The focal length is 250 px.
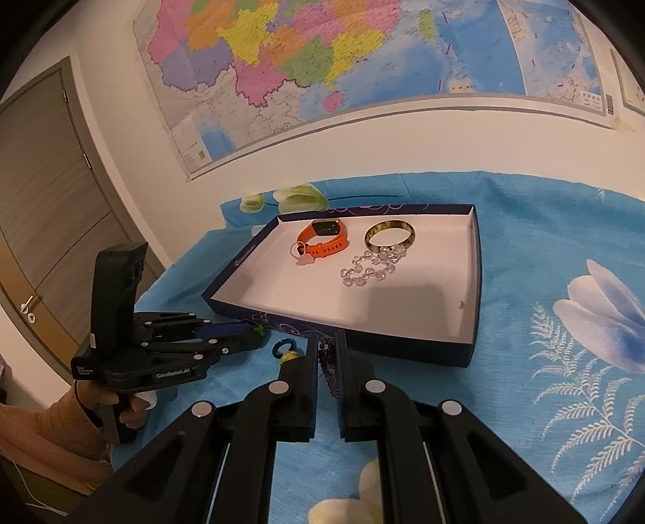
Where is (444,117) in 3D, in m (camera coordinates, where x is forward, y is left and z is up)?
(0.247, -0.157, 0.211)

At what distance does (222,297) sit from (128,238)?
1.166m

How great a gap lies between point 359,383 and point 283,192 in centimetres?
44.2

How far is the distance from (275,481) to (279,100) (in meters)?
0.491

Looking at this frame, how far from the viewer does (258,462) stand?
0.142ft

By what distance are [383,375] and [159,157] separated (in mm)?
874

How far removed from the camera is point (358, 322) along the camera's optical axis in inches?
8.51

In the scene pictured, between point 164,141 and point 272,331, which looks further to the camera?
point 164,141

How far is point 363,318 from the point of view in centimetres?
21.7

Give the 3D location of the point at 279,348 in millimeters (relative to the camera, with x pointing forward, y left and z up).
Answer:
(223, 42, -66)

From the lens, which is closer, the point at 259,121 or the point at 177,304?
the point at 177,304

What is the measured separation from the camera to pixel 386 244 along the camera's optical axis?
28.5 cm

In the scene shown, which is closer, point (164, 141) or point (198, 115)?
point (198, 115)

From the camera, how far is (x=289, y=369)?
0.089 m

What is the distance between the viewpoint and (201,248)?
49.9cm

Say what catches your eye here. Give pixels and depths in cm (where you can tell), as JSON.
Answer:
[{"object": "door", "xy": [40, 202]}, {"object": "wall", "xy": [349, 149], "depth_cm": 35.2}]

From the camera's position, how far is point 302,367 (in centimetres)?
8.9

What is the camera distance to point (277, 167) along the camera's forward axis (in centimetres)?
44.3
